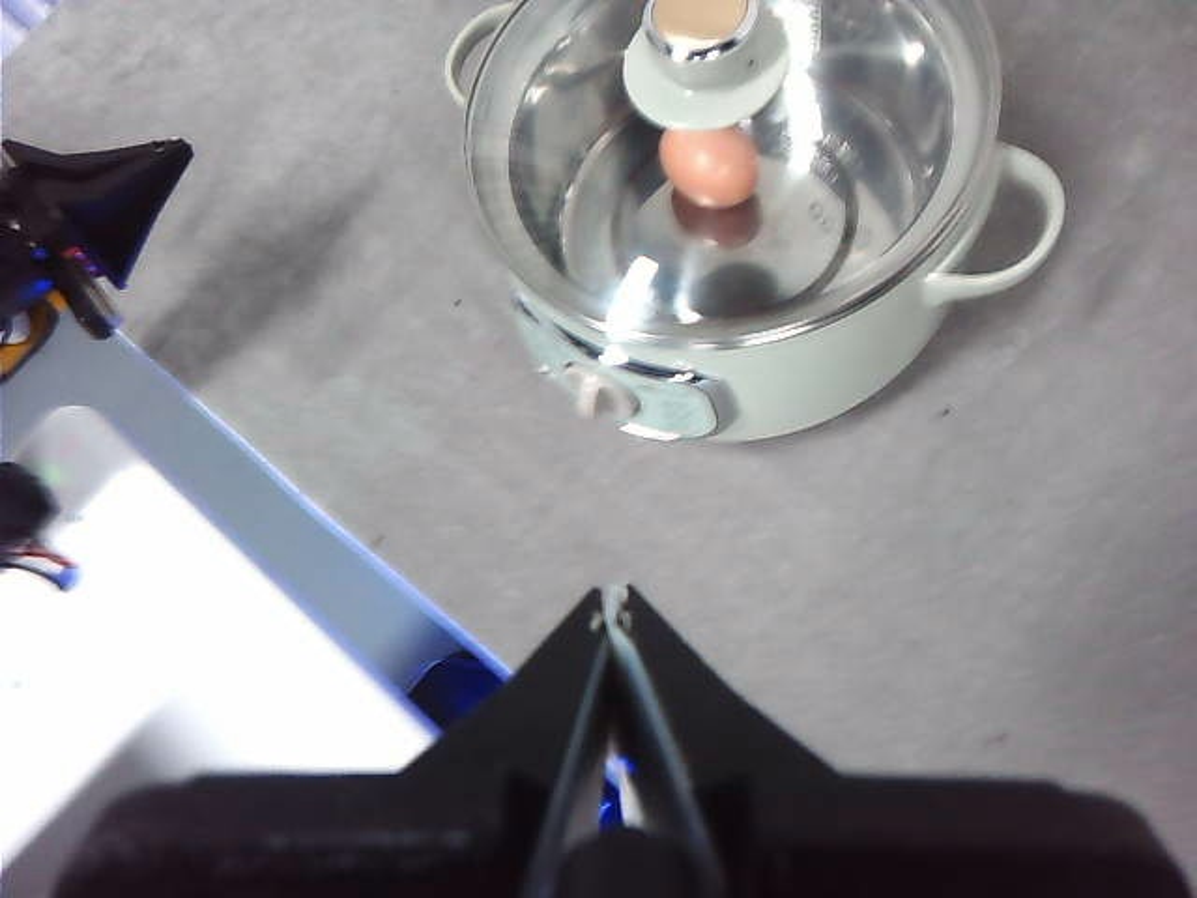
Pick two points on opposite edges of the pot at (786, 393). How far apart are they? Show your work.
Actual span ≈ 25.2 cm
Edges: (485, 221), (1063, 221)
Apparent span = 1063 - 485 = 578 px
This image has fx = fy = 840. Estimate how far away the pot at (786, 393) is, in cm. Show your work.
Depth = focal length × actual span / apparent span = 840 × 25.2 / 578 = 36.6 cm
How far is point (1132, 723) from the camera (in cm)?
39.8
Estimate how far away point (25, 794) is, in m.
0.477
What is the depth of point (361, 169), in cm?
58.8
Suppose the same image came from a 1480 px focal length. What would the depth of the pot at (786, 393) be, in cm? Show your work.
Depth = focal length × actual span / apparent span = 1480 × 25.2 / 578 = 64.5 cm
